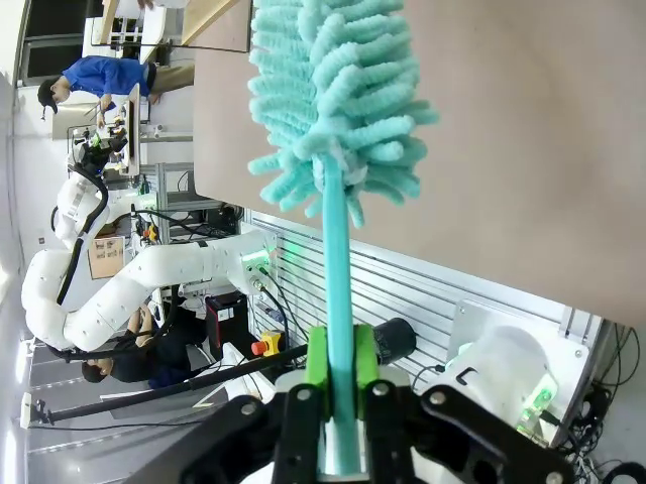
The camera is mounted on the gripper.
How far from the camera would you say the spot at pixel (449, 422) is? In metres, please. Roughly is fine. It's about 0.09m away.
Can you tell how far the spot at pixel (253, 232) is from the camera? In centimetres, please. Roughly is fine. I'd say 108cm.
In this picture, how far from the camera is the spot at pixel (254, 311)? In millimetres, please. 1203mm.
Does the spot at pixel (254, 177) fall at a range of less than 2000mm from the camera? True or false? true
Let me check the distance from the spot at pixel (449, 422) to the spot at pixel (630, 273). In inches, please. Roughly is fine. Around 12in.
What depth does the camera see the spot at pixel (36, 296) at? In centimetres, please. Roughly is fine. I'd say 73cm.
